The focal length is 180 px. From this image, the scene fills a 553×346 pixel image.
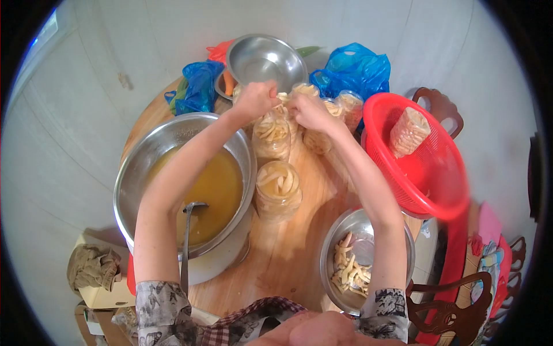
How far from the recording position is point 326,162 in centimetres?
54.5

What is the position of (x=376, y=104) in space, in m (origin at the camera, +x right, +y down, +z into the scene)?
(0.309, -0.212, 0.421)

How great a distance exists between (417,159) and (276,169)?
0.549m

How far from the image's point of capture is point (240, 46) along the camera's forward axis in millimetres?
499

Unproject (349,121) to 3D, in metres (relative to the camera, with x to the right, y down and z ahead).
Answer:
(0.242, -0.171, 0.491)

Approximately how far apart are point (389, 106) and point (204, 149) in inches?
22.71

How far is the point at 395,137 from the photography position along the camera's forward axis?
46.7 cm

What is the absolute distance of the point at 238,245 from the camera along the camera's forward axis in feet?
1.307

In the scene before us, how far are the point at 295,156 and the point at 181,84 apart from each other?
668 mm

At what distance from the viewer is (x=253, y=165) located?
0.368m

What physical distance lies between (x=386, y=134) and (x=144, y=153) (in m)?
0.827

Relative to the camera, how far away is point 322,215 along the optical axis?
459 mm

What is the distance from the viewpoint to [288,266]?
0.399m

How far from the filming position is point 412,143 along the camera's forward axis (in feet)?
1.390

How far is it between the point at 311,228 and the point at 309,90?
0.397 metres

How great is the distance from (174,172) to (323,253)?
0.323 metres

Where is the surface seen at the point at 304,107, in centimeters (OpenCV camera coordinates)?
(6.9, -14.2, 33.9)

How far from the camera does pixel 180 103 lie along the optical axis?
1.725 ft
